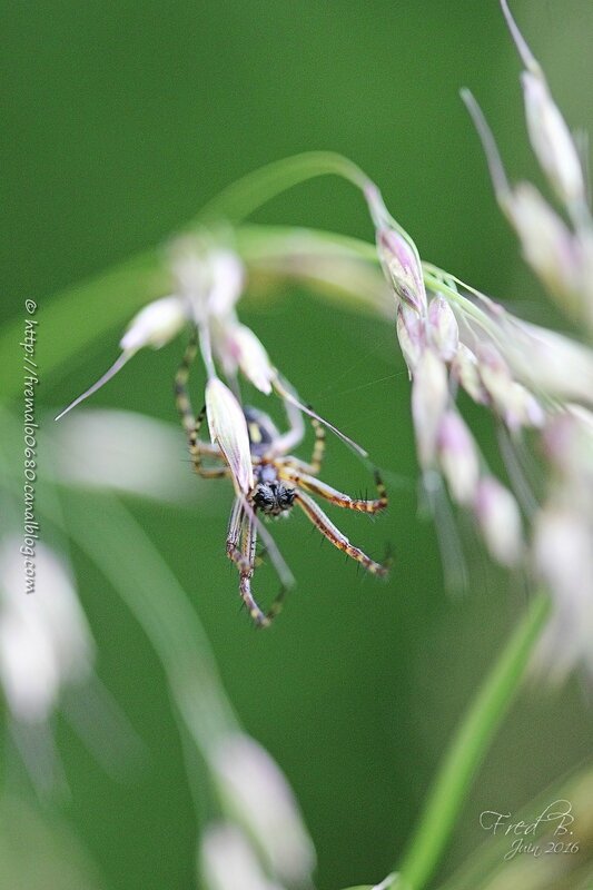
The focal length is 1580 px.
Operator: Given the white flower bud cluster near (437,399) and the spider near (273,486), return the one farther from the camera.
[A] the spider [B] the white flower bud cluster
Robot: A
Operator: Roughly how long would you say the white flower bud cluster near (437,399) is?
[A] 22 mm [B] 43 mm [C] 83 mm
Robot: A
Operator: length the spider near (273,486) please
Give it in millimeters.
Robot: 20 mm
